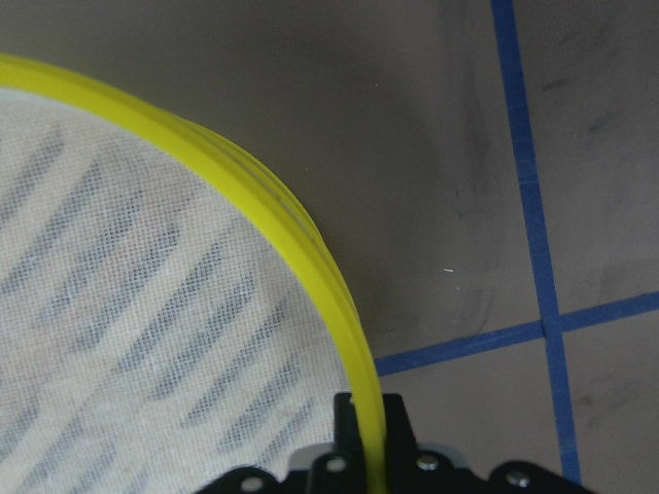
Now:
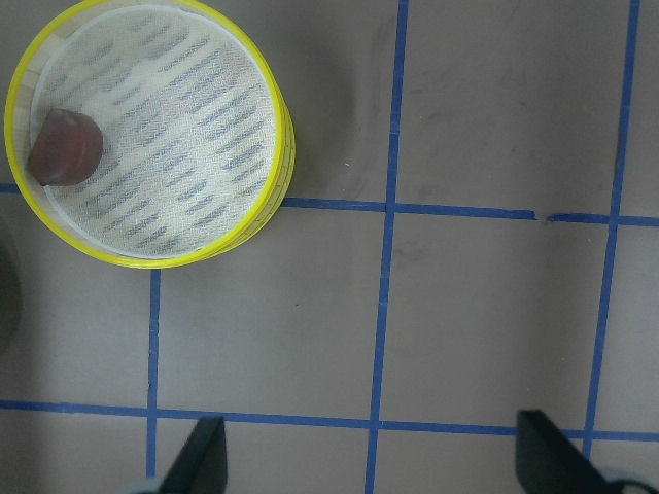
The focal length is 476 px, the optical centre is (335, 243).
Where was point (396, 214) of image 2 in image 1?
[567, 335]
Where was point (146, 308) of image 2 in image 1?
out of view
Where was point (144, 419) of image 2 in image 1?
out of view
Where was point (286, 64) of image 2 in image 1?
[271, 106]
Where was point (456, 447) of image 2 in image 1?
out of view
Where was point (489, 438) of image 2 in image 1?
out of view
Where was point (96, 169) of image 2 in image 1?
out of view
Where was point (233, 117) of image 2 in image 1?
[201, 326]
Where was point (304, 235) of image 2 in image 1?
hidden
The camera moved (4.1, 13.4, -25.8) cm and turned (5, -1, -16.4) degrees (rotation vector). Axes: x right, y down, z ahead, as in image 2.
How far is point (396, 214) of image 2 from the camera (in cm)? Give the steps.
Match in image 1: (567, 335)
Lens distortion: small
Corrected for the turn = (567, 335) rotated by (-5, 1, 16.4) degrees = (541, 445)
Disparity in y = 445 - 214 = 231 px
Pixels from centre = 445 - 243 = 202 px
Depth = (focal length · move down - pixels from centre · move ahead) / disparity = (476 · 13.4 - 202 · (-25.8)) / 231 = (6378.4 - (-5211.6)) / 231 = 11590 / 231 = 50.2 cm
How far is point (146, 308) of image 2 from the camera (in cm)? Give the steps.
Match in image 1: out of view, so can't triangulate
Estimated depth ≈ 51.0 cm
